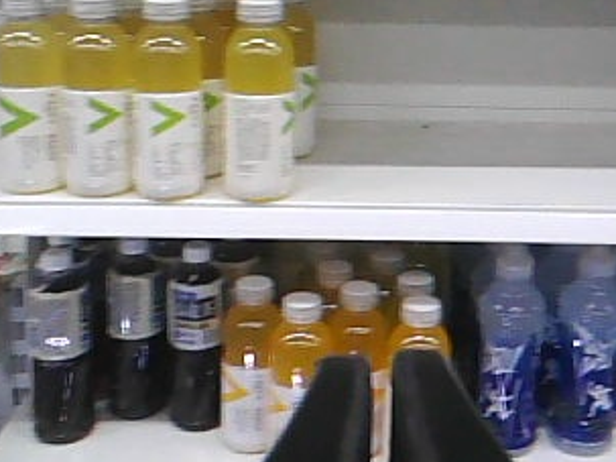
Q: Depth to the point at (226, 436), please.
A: ~109.9 centimetres.
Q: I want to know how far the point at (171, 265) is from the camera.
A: ~112.6 centimetres.
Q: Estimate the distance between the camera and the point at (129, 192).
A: ~98.6 centimetres.
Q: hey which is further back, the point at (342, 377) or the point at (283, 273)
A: The point at (283, 273).
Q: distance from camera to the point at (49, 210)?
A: ~95.5 centimetres.
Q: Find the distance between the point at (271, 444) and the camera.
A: ~107.4 centimetres.
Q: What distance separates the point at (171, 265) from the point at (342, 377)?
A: ~102.7 centimetres.
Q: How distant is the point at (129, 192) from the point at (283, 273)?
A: ~23.8 centimetres.
